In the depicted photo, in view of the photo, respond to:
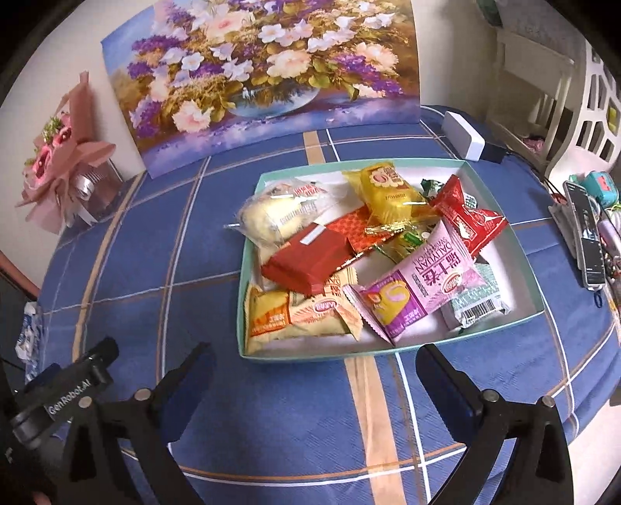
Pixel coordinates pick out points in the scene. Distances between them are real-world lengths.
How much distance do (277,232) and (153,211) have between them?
1.011ft

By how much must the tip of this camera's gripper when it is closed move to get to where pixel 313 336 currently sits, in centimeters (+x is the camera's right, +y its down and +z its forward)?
(-0.2, 2.0, 7.8)

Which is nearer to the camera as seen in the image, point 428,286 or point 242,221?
point 428,286

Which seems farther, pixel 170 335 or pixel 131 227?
pixel 131 227

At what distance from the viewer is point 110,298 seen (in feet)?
0.88

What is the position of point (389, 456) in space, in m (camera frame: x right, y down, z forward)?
(0.061, 0.149, 0.145)

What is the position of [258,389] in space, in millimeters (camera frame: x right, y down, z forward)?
(-49, 103, 191)

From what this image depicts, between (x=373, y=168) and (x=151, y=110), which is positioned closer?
(x=373, y=168)

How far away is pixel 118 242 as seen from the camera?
331mm

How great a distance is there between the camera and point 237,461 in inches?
6.13

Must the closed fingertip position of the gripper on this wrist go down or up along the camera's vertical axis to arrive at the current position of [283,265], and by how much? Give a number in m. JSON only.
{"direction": "up", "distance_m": 0.042}

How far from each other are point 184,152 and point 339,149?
31.5 cm

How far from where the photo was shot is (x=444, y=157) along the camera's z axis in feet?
1.04

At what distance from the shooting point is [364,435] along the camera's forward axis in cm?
15.9

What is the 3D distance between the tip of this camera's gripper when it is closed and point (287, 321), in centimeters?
5.1

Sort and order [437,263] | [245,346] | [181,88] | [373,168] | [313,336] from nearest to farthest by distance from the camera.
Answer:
[437,263], [245,346], [313,336], [373,168], [181,88]

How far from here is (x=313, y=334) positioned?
18.5cm

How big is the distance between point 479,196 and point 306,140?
11.76 inches

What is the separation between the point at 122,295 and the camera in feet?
0.88

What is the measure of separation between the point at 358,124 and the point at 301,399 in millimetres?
455

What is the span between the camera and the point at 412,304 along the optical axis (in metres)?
0.16

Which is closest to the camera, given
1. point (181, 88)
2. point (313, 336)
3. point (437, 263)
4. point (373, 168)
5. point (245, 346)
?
point (437, 263)

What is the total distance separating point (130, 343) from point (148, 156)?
1.295 feet

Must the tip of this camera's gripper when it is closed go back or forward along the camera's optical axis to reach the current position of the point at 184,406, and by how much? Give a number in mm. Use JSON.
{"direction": "back", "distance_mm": 60}

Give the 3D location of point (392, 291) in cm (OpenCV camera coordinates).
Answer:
(5.8, 1.3, 17.0)

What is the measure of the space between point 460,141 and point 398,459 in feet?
1.48

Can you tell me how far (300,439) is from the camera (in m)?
0.16
